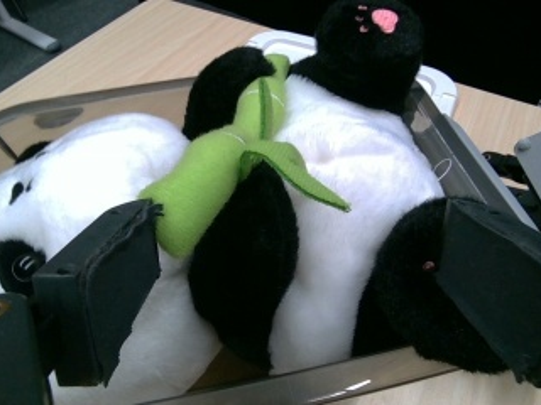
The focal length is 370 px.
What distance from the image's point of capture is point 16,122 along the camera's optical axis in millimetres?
183

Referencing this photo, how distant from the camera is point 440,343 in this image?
0.116 metres

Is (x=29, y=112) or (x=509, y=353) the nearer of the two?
(x=509, y=353)

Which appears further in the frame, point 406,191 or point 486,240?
point 406,191

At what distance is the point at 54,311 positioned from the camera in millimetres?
63

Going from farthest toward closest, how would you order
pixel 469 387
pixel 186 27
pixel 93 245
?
pixel 186 27, pixel 469 387, pixel 93 245

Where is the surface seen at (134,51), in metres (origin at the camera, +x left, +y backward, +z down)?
(0.168, -0.446, -0.187)

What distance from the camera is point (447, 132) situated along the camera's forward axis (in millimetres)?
180

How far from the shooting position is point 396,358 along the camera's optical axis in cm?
11.9

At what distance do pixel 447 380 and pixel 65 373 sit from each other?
0.758ft

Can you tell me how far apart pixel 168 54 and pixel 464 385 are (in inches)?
17.16

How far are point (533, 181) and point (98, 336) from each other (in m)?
0.192

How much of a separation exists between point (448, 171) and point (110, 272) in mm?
159

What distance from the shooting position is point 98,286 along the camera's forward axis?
6.7cm

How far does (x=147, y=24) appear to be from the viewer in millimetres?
483

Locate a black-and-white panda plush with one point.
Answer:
(330, 211)

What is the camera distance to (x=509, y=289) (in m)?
0.072

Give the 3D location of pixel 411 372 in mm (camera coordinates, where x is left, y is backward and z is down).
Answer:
(-46, -118, 55)

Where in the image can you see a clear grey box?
(10,127)
